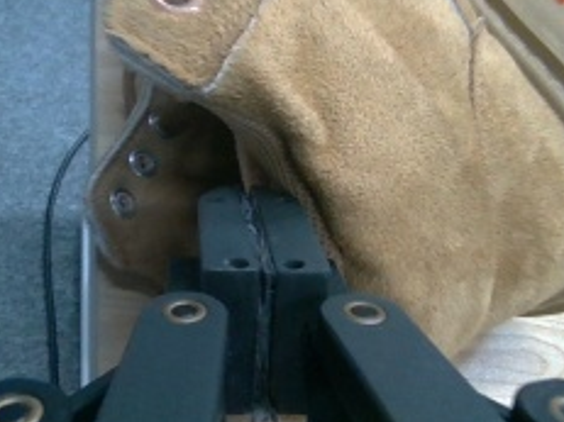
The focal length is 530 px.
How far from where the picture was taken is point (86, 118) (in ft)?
3.21

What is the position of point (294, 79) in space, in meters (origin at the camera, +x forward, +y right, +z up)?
(0.102, 0.002, 0.025)

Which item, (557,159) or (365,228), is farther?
(557,159)

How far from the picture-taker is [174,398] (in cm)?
5.8

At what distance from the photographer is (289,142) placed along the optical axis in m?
0.10

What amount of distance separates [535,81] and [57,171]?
864 mm

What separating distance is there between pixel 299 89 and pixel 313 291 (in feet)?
0.13

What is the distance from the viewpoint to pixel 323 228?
0.10m

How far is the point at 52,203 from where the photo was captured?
85.0 cm

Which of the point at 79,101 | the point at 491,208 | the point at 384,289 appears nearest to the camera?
the point at 384,289

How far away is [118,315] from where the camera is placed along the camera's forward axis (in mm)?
146

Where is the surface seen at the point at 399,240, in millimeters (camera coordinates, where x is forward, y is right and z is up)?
(108, 23, -6)

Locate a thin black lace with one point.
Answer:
[50, 264]

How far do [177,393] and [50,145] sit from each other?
3.120 ft

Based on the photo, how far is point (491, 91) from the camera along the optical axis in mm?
146

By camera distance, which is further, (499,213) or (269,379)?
(499,213)

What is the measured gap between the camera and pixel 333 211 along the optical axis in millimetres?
103

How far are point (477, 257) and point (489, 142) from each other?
0.03m
